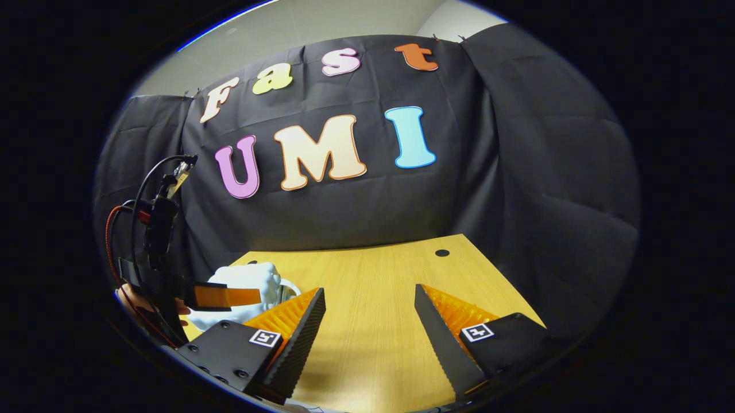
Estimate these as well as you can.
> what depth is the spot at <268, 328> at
around 7.5 centimetres
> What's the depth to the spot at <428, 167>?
around 70.0 centimetres
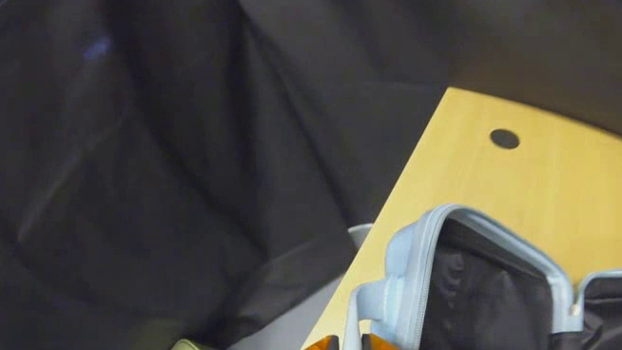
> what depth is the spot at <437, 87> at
around 60.5 centimetres
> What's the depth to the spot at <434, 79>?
around 59.1 centimetres
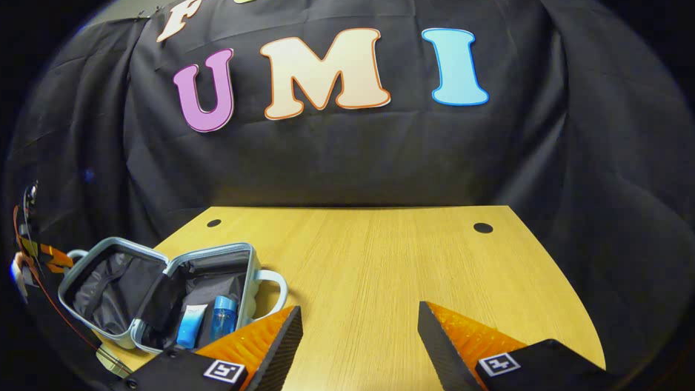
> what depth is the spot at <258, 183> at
around 74.9 centimetres
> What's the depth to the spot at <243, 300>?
around 31.4 centimetres
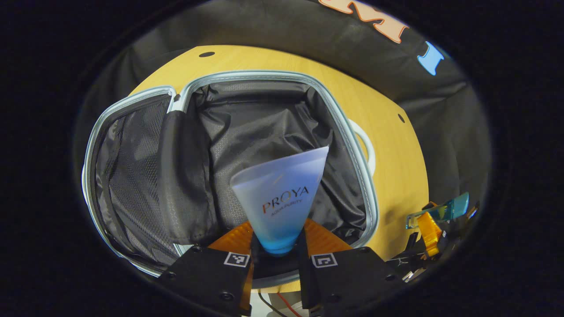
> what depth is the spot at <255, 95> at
around 20.7 centimetres
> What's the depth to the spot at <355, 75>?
around 43.0 centimetres
